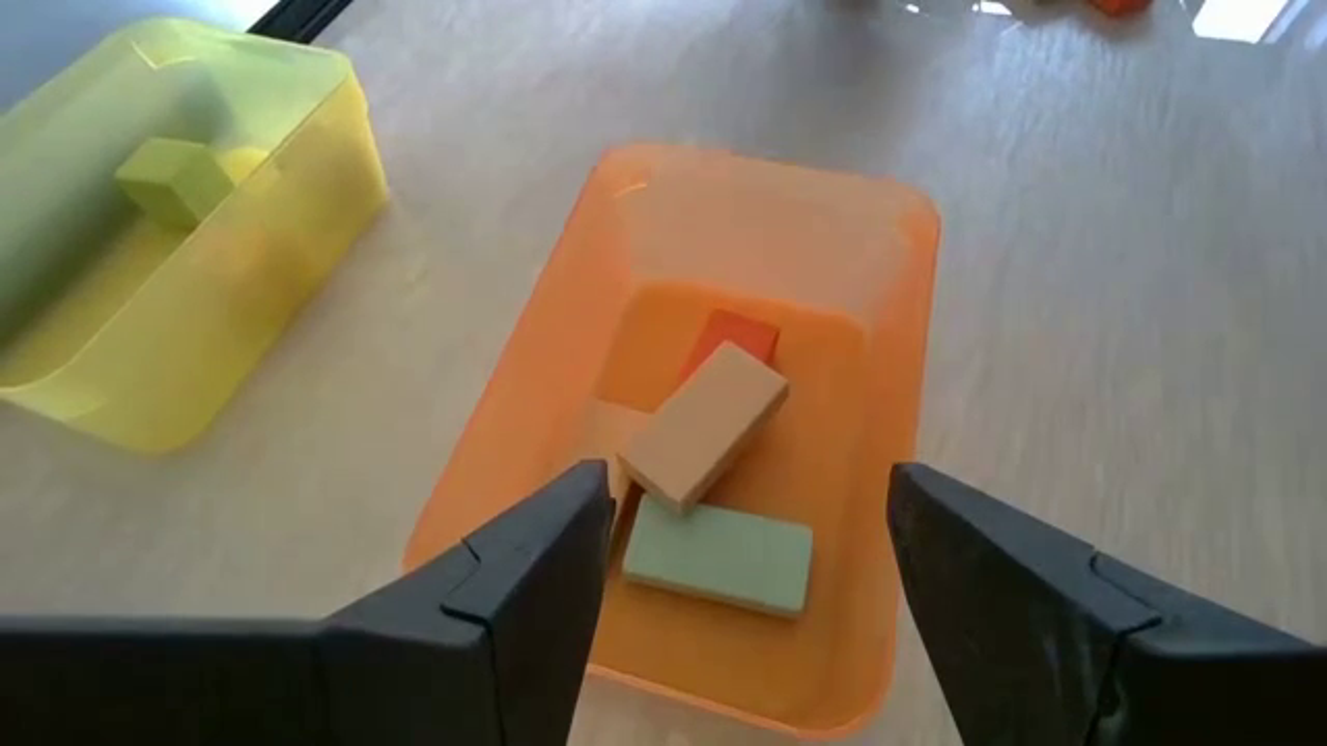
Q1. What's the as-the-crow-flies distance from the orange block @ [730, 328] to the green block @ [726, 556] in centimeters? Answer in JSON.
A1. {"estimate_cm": 9.4}

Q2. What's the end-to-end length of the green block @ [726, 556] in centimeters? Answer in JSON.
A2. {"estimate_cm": 5.9}

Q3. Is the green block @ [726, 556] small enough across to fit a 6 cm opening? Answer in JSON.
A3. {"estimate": true}

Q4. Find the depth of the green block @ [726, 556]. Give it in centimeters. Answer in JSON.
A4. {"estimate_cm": 22.2}

